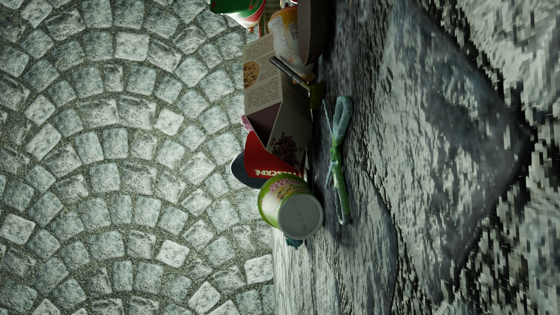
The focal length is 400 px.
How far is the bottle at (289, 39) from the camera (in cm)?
60.1
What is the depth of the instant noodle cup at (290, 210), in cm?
63.8
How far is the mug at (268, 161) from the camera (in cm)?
73.8
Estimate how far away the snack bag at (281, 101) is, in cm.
65.2
